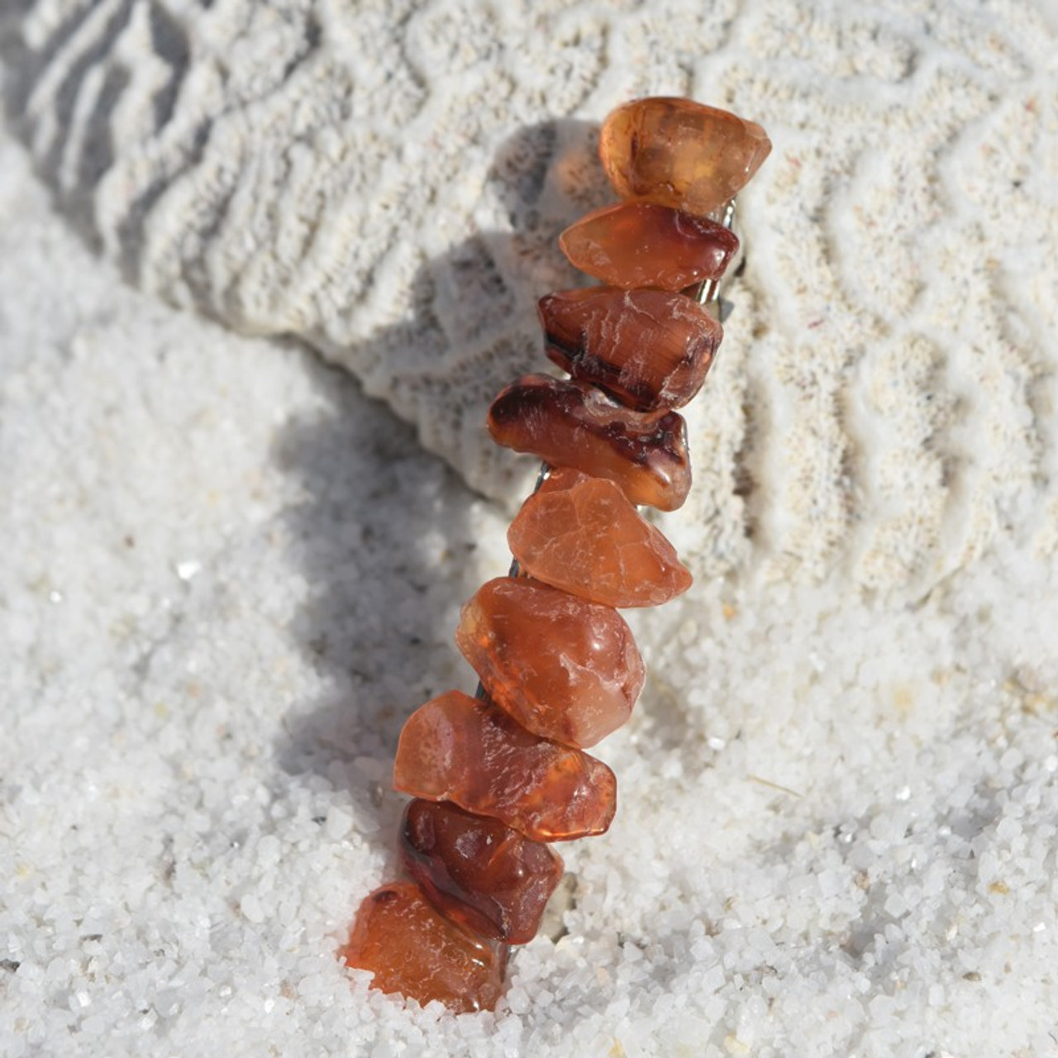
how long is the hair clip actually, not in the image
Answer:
Roughly 63 mm.
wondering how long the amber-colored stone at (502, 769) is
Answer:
Looks like 15 mm.
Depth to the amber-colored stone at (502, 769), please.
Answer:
Looks like 116 mm.
